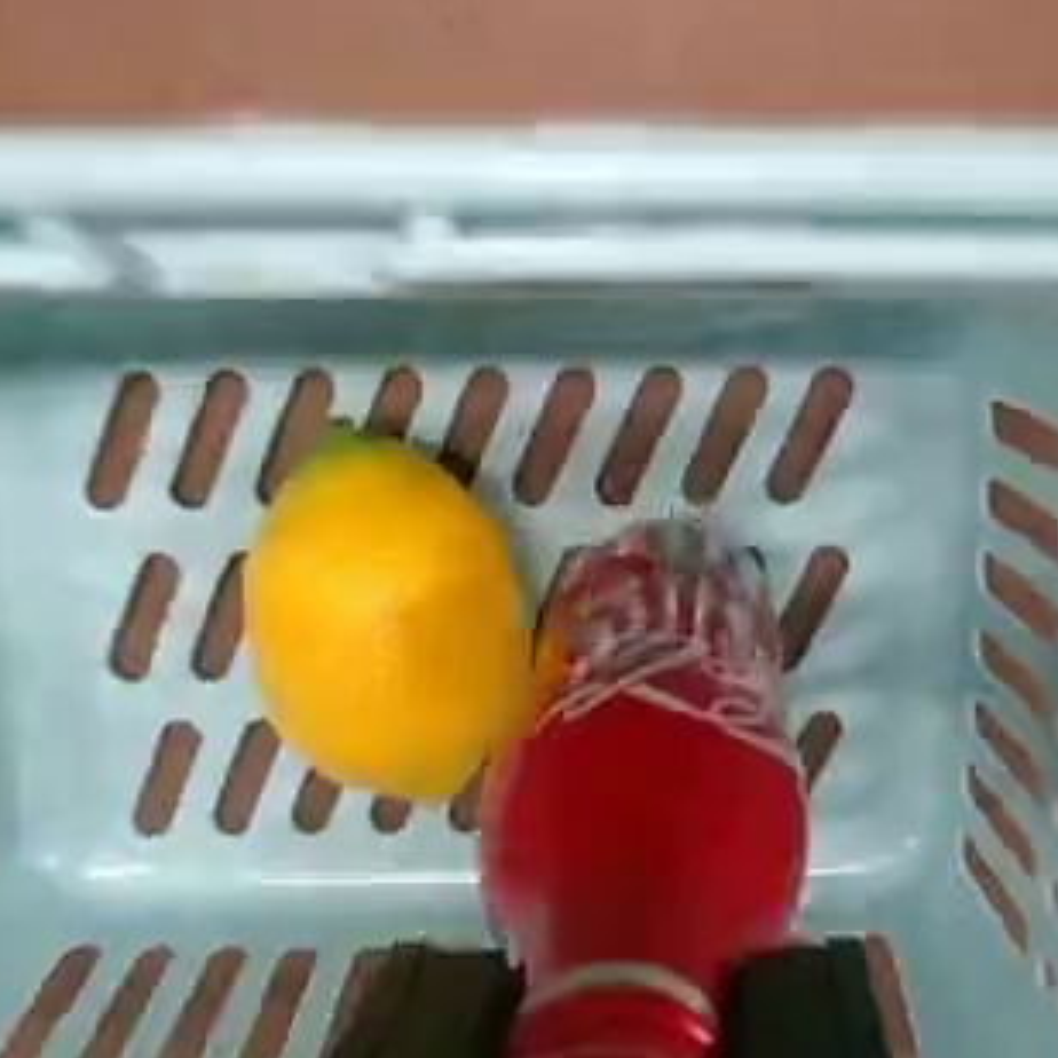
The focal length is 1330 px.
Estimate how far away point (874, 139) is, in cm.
15.6
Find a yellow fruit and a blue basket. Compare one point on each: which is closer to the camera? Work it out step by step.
Yellow fruit: pixel (383, 609), depth ≈ 29.4 cm
Blue basket: pixel (633, 180), depth ≈ 15.3 cm
Compare the depths: 15.3 < 29.4
Closer to the camera: blue basket
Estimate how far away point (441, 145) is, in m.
0.15
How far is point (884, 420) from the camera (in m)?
0.34
